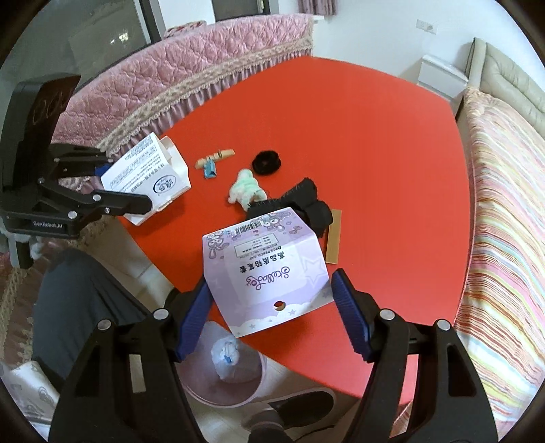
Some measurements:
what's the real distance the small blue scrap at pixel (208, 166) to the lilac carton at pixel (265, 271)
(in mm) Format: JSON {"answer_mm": 207}
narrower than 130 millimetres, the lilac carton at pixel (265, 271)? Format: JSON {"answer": true}
